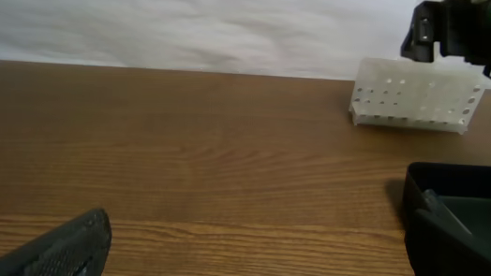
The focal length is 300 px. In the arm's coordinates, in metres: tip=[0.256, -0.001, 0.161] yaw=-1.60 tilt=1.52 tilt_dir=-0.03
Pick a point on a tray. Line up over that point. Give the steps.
Tray: at (487, 199)
Spot straight below the gripper: below the image
Error right in the image ≈ 0.275 m
Error up in the image ≈ 0.197 m
Image right, in the arm's axes = (cos(yaw), sin(yaw)) = (cos(-1.60), sin(-1.60)) = (-0.029, -1.000)
Image up, in the arm's axes = (-sin(yaw), cos(yaw)) = (1.000, -0.029)
Move = error right · image right + error up · image up = 0.275 · (-0.029, -1.000) + 0.197 · (1.000, -0.029) = (0.189, -0.281) m
New position = tip + move = (0.256, -0.001) + (0.189, -0.281) = (0.445, -0.282) m
Distance to move = √(0.189² + (-0.281)²) = 0.339 m
Lined up already (within 0.02 m)? 0.339 ≥ 0.02, so no
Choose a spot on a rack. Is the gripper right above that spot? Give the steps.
Rack: at (417, 97)
Spot straight below the gripper: below the image
Error right in the image ≈ 0.242 m
Error up in the image ≈ 0.350 m
Image right, in the arm's axes = (cos(yaw), sin(yaw)) = (cos(-1.60), sin(-1.60)) = (-0.029, -1.000)
Image up, in the arm's axes = (-sin(yaw), cos(yaw)) = (1.000, -0.029)
Move = error right · image right + error up · image up = 0.242 · (-0.029, -1.000) + 0.350 · (1.000, -0.029) = (0.343, -0.252) m
New position = tip + move = (0.256, -0.001) + (0.343, -0.252) = (0.599, -0.253) m
Distance to move = √(0.343² + (-0.252)²) = 0.426 m
Lined up (within 0.02 m)? 0.426 ≥ 0.02, so no
